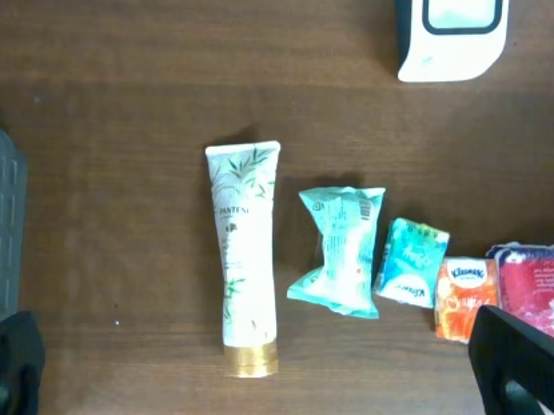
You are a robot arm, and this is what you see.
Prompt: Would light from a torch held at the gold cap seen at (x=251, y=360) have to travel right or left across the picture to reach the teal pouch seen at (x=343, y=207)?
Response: Right

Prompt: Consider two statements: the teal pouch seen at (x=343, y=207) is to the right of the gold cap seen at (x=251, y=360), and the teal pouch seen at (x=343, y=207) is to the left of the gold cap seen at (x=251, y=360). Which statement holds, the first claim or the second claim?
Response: The first claim

